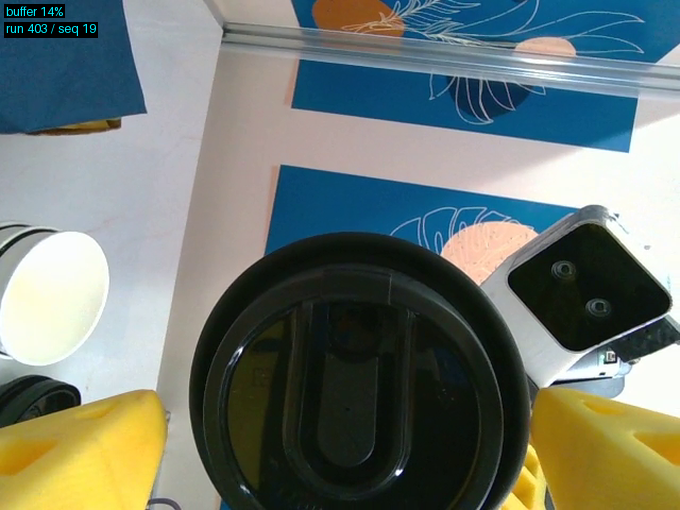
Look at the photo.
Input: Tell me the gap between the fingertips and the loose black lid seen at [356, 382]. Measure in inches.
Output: About 0.3 in.
